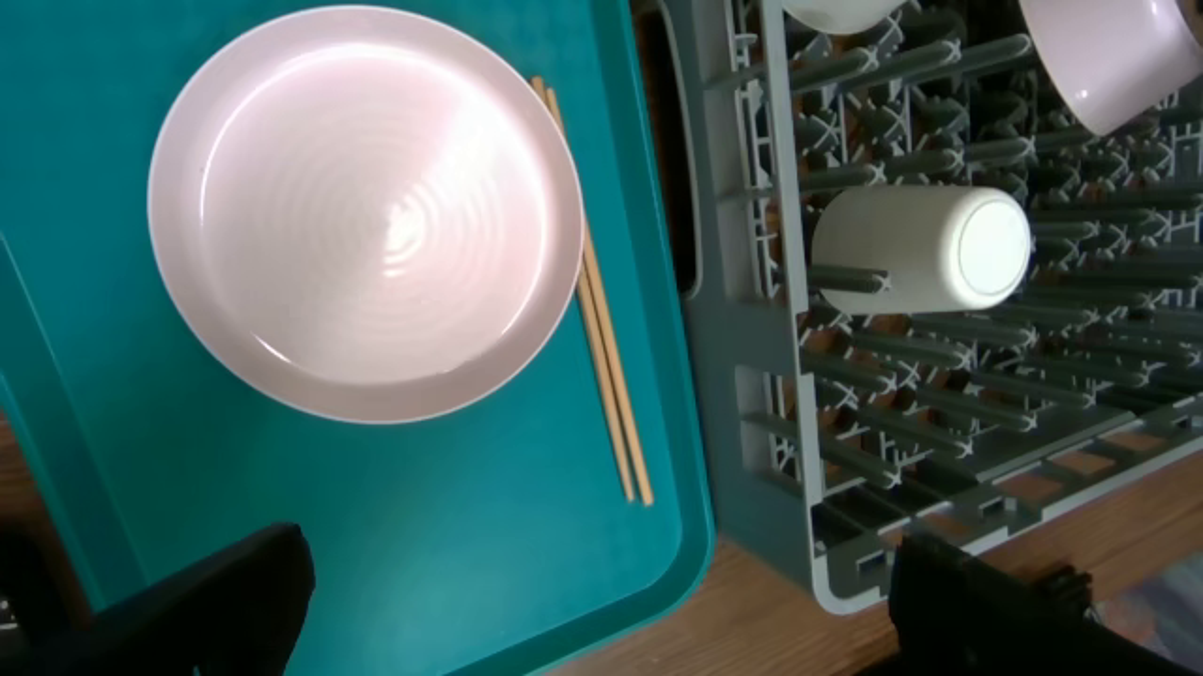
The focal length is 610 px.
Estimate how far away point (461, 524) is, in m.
0.33
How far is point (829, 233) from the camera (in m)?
0.34
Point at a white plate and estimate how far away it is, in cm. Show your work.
Location: (365, 198)
Edges: (149, 215), (581, 215)
Size in the image = 581 − 149 = 432 px
Actual size ≈ 18.6 cm
Depth = focal length × actual size ÷ size in the image = 610 × 18.6 ÷ 432 = 26.3 cm
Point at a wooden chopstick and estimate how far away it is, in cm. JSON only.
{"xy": [598, 325], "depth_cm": 33.9}
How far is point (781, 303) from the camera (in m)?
0.28
